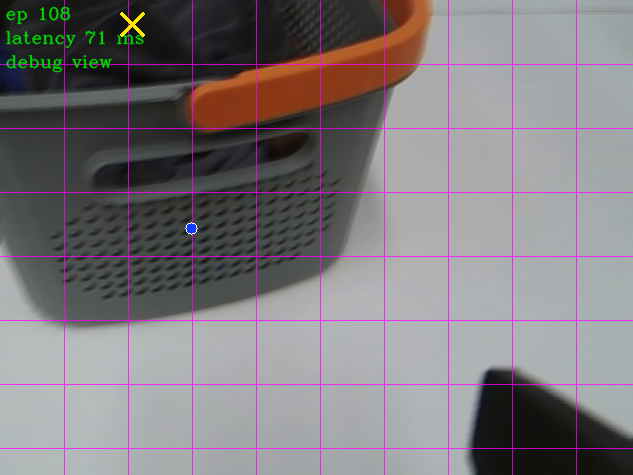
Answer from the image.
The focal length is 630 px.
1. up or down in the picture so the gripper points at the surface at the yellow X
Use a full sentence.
In my own camera frame, to point at the surface at the yellow X I have to go up.
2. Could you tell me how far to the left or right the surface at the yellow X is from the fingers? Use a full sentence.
Compared with the fingertips, the surface at the yellow X sits off to the side by 6.3 cm left.
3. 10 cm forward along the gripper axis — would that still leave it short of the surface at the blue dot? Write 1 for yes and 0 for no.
1
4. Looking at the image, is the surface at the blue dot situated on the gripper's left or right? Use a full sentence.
To bring the tool in line with the surface at the blue dot, nudge it left.
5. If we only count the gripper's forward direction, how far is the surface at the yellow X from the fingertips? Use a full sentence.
Along the tool axis, the surface at the yellow X sits beyond the tool tip by 40.1 cm.
